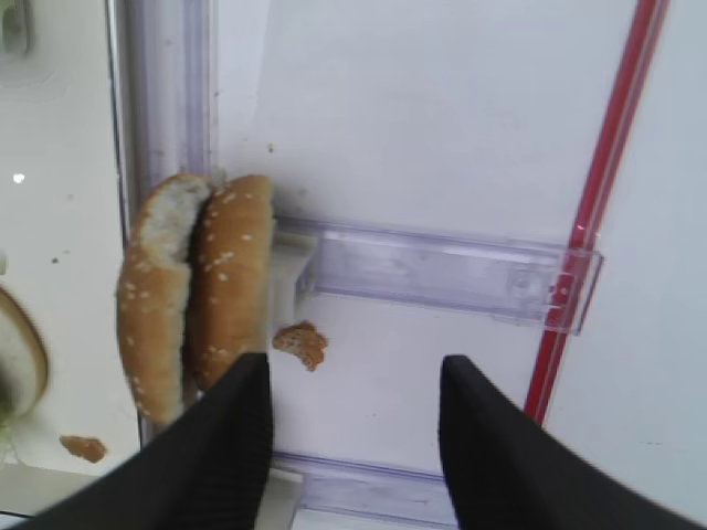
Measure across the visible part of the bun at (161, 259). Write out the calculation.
Actual size ≈ 7.7 cm
Edge pixels: (141, 412), (172, 176)
Size in pixels = √((172 − 141)² + (412 − 176)²) = 238 px
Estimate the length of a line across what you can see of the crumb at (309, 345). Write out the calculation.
Actual size ≈ 2.4 cm
Edge pixels: (283, 329), (324, 355)
Size in pixels = √((324 − 283)² + (355 − 329)²) = 49 px
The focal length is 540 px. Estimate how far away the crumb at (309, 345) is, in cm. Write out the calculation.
Distance from the camera = focal length × actual size ÷ size in pixels = 540 × 2.4 ÷ 49 = 26.4 cm
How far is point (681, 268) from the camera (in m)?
0.223
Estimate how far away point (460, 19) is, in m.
0.196
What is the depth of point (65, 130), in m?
0.227
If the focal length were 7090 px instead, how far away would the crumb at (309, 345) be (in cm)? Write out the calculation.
Distance from the camera = focal length × actual size ÷ size in pixels = 7090 × 2.4 ÷ 49 = 347.3 cm
